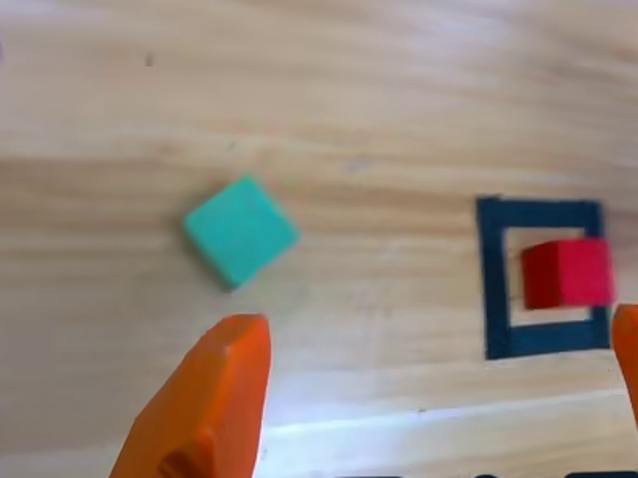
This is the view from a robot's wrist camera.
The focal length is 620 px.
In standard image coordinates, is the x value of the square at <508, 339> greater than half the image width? Yes
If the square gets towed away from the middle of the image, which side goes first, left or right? Right
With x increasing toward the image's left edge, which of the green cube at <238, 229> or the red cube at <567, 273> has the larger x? The green cube
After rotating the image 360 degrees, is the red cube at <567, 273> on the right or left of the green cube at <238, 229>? Right
